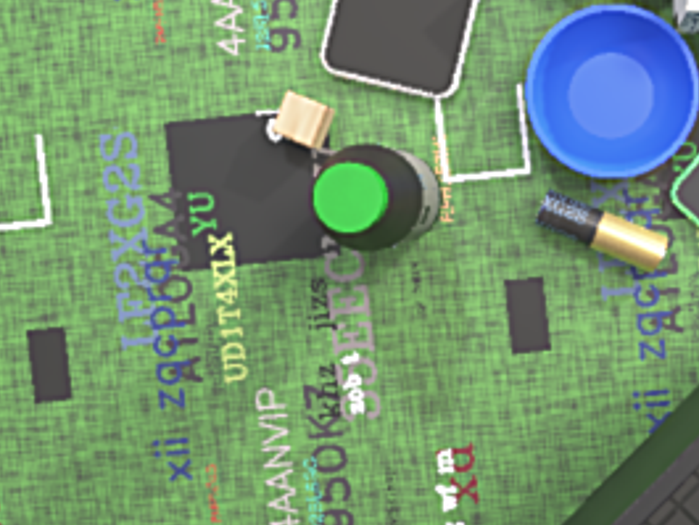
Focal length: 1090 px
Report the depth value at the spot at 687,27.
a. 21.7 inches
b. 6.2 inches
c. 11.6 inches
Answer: a.
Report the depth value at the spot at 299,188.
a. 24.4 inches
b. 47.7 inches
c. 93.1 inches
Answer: a.
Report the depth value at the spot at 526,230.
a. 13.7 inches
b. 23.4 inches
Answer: b.
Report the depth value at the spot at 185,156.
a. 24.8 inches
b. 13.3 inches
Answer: a.
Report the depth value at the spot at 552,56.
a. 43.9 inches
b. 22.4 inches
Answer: b.
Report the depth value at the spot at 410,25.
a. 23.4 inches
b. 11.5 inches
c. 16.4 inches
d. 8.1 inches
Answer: a.
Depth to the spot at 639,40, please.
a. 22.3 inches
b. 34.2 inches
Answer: a.
